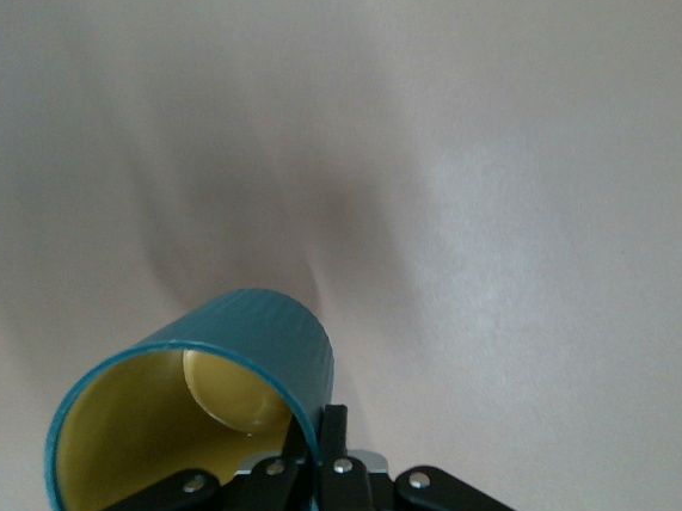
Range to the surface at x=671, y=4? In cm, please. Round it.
~23 centimetres
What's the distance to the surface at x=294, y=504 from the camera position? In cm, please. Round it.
~11 centimetres
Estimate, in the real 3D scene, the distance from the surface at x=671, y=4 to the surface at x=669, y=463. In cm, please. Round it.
~25 centimetres
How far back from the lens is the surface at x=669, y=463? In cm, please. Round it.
~26 centimetres
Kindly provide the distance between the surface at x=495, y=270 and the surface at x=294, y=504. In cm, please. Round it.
~18 centimetres
